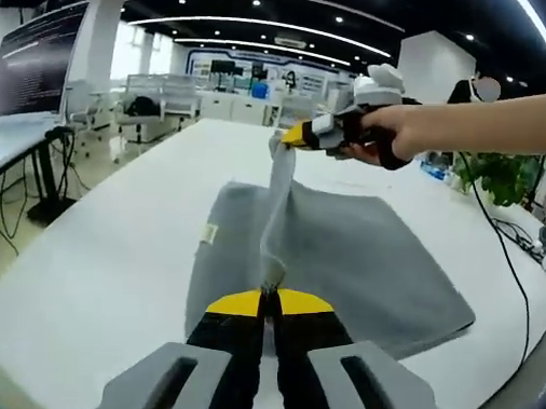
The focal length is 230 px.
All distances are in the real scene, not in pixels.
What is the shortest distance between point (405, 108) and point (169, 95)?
2.861 metres

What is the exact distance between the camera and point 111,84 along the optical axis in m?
3.200

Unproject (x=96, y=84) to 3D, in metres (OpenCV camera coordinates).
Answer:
(-3.161, -2.018, 2.722)

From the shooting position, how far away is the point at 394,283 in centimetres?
27.3

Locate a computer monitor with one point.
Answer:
[32, 65]

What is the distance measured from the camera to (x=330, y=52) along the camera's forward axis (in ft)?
15.826

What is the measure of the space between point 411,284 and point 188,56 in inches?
267.12

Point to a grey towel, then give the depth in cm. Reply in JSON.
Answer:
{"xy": [362, 258], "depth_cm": 31.5}

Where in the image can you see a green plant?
(497,177)

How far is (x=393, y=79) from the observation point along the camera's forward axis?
240 millimetres

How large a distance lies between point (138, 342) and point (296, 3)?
16.347 feet

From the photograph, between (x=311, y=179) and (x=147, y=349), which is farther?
(x=311, y=179)

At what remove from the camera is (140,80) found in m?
2.158

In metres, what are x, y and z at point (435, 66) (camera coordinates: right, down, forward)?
(2.434, -2.007, 2.299)

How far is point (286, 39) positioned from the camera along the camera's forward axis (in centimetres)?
462.3

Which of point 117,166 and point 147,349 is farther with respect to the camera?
point 117,166

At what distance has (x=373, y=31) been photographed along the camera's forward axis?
345.9 cm

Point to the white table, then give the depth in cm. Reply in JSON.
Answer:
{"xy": [92, 258], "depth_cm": 20.8}

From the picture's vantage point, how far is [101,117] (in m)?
2.527

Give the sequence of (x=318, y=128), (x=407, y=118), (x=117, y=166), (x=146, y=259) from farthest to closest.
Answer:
(x=117, y=166) > (x=318, y=128) > (x=146, y=259) > (x=407, y=118)

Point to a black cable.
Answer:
[512, 269]

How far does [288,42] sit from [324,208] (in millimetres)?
5780
